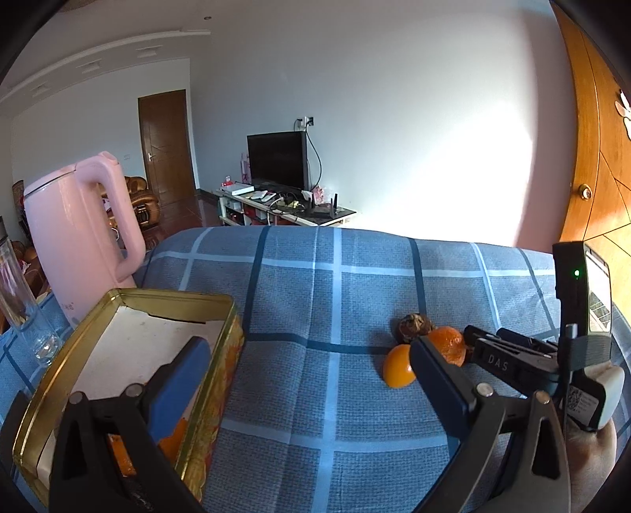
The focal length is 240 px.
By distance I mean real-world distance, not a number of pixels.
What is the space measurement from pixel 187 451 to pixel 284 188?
1.822m

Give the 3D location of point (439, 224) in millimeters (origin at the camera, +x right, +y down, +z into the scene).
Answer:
(717, -248, 1170)

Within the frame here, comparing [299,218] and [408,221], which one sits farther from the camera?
[299,218]

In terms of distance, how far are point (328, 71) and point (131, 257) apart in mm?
1672

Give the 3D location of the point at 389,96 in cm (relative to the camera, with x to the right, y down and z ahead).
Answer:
(45.2, -96.2, 103.1)

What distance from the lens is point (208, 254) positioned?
1.061 ft

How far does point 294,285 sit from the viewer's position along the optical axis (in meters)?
0.294

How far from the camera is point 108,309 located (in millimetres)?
233

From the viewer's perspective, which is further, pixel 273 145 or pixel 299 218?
pixel 273 145

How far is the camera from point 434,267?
283 mm

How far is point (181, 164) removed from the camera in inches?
139.08

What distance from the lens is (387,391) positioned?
190mm

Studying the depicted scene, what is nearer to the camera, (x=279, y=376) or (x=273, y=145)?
(x=279, y=376)

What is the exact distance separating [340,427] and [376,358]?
8.2 centimetres

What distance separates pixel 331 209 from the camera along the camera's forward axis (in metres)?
1.456

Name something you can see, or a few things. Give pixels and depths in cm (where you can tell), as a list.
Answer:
- glass bottle (20, 316)
- gold tin (233, 316): 21.8 cm
- pink kettle (79, 237)
- loose small orange (398, 371): 18.2 cm

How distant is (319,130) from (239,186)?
99.7cm

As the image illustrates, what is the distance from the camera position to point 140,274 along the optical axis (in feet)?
1.099
